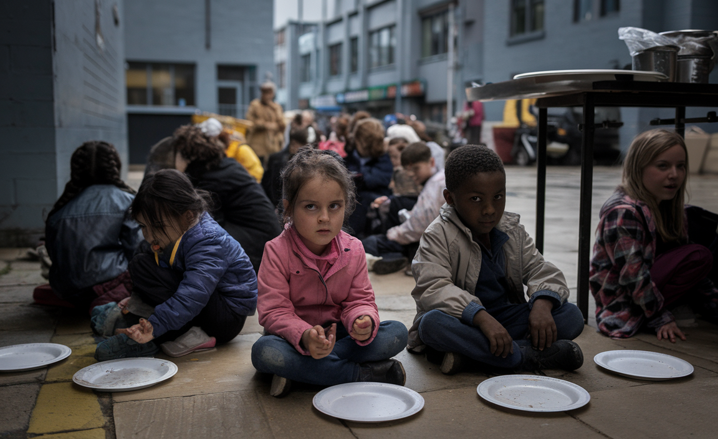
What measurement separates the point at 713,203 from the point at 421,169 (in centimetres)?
626

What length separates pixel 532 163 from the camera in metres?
20.4

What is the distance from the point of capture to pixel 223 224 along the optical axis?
416cm

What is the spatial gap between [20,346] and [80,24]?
520cm

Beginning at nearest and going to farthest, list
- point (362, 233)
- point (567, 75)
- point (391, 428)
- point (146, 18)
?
point (391, 428) < point (567, 75) < point (362, 233) < point (146, 18)

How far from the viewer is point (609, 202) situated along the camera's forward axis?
131 inches

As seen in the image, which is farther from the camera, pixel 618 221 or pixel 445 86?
pixel 445 86

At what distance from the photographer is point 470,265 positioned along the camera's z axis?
271cm

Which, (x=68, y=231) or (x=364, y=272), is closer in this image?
(x=364, y=272)

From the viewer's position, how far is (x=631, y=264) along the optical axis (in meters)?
3.14

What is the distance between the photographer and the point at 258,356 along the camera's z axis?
2.35 metres

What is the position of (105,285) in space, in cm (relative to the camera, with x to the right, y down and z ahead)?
(-139, 36, 344)

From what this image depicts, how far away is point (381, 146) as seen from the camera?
601 centimetres

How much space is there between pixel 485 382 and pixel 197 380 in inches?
45.5

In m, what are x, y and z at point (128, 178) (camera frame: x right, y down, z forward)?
(-4.47, -0.79, 12.18)

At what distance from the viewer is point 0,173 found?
541cm

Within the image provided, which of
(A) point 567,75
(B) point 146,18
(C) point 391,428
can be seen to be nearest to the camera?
(C) point 391,428

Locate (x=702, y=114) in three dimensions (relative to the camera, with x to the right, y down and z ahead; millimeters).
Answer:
(7464, -2285, 13641)

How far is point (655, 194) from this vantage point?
326 centimetres

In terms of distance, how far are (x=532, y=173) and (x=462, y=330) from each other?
1440cm

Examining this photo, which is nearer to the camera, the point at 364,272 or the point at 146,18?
the point at 364,272

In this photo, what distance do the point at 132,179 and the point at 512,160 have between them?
12.3m

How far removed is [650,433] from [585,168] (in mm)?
1561
